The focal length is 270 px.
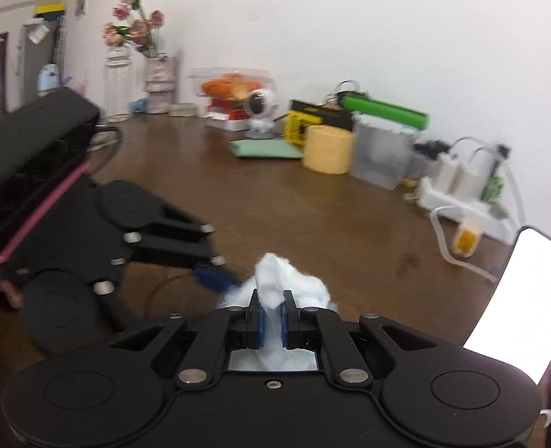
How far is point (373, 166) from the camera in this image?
51.3 cm

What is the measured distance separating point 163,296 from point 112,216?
100 mm

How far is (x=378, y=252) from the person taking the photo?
1.059ft

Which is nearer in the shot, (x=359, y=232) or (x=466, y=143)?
(x=359, y=232)

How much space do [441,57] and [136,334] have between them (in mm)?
734

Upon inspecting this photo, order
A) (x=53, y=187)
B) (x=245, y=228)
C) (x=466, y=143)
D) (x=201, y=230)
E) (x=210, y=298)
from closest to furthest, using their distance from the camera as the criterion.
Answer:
1. (x=53, y=187)
2. (x=201, y=230)
3. (x=210, y=298)
4. (x=245, y=228)
5. (x=466, y=143)

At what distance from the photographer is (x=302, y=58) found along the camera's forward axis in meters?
0.680

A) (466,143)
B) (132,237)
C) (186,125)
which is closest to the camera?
(132,237)

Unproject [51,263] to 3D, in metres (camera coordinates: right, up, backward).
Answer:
(-0.119, -0.020, -0.110)

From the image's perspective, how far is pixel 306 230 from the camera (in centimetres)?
35.0

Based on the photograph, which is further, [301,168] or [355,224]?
[301,168]

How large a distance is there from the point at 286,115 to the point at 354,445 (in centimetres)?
80.2

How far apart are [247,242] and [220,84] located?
0.588m

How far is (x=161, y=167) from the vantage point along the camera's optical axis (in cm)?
49.3

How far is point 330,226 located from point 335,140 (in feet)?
0.747

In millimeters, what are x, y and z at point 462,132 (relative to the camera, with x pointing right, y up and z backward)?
(443, 218, -518)

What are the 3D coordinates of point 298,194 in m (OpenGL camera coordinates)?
(0.037, 0.047, -0.443)

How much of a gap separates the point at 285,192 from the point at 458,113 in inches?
18.61

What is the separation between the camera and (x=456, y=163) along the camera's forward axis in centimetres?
39.2

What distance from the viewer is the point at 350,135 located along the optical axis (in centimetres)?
53.0

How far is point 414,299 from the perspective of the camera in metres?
0.254

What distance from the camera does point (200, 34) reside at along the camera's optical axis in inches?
31.82
